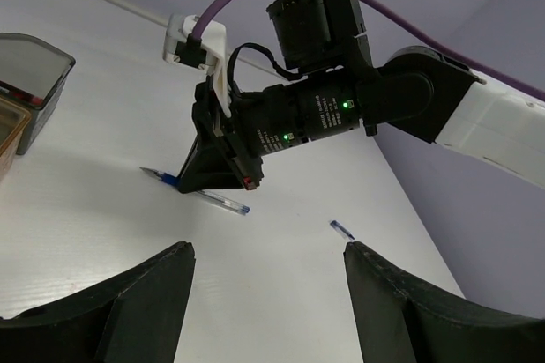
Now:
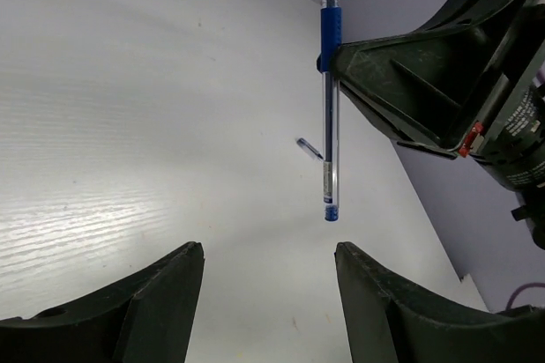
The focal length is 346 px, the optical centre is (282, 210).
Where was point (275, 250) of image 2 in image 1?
[304, 315]
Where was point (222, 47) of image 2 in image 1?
hidden
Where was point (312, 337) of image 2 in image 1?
out of view
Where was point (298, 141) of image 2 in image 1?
[331, 222]
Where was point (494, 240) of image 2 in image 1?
hidden
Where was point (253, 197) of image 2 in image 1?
[287, 267]
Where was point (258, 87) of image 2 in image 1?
[298, 177]
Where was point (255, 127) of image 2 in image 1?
[293, 209]
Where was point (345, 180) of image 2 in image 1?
hidden
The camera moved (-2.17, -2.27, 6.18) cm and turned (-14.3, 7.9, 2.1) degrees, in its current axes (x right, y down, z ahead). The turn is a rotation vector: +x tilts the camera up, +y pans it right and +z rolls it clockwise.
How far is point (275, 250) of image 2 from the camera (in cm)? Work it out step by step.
Same point in image 1: (304, 315)
Lens distortion: small
Without the rotation = (304, 315) rotated by (14.3, -7.9, -2.1) degrees = (258, 226)
Disparity in y = 226 − 250 = -24 px
Pixels from centre = 226 − 210 = 16 px
Depth = (focal length × move down − pixels from centre × move ahead) ÷ disparity = (346 × (-2.27) − 16 × 6.18) ÷ (-24) = (-785.42 − 98.88) ÷ (-24) = -884.3 ÷ (-24) = 36.8 cm
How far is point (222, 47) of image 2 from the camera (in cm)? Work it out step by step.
Same point in image 1: hidden, so can't triangulate
Estimated depth ≈ 44.0 cm
